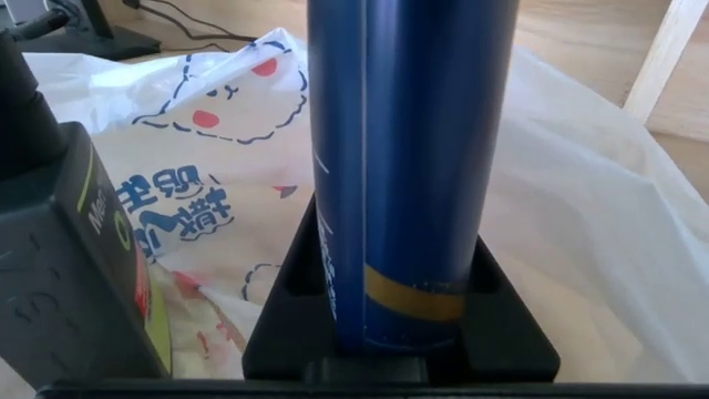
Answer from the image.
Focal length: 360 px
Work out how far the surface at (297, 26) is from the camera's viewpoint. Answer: 52.0 cm
